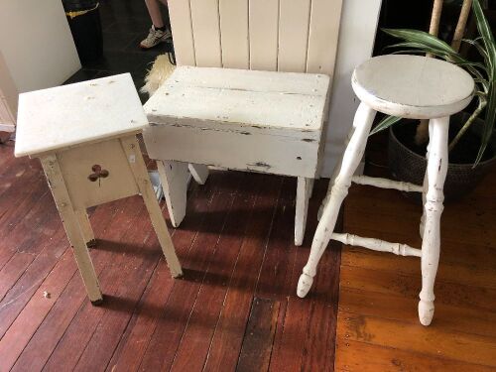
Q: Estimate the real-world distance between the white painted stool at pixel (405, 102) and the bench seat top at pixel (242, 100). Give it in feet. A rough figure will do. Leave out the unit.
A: 2
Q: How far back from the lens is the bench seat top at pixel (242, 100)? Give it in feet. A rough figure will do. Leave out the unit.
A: 6
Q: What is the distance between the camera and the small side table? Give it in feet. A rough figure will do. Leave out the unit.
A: 6
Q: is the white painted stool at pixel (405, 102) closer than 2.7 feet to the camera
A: No.
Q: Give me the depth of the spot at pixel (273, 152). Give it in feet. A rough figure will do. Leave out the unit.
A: 6
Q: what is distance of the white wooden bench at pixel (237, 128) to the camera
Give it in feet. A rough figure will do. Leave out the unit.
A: 6
